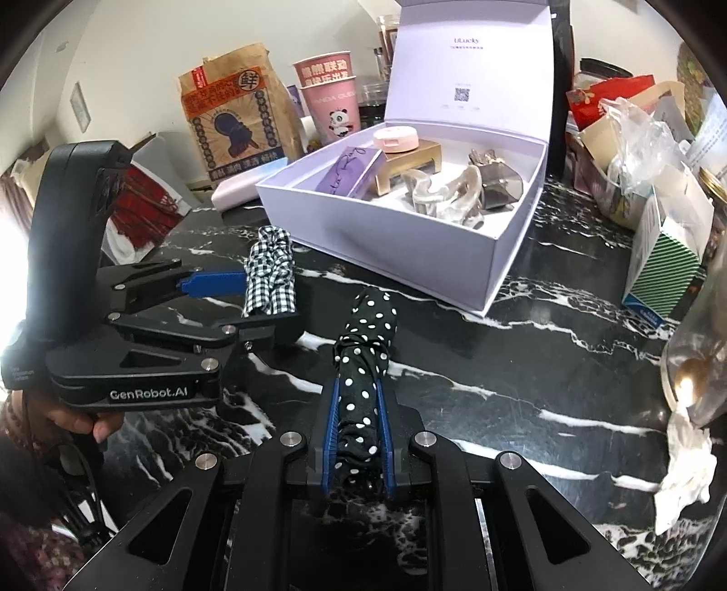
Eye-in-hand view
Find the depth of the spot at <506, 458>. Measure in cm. 6.4 cm
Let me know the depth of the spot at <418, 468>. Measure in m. 0.069 m
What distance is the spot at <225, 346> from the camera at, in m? 0.116 m
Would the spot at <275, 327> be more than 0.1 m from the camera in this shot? Yep
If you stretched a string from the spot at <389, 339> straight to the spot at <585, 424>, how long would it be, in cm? 12.1 cm
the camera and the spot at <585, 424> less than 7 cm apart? Nope
